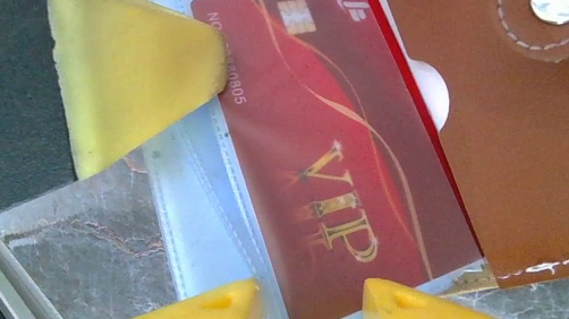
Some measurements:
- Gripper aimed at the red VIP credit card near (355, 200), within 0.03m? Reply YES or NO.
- YES.
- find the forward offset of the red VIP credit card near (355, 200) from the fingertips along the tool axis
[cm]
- About 1.9cm along the axis.
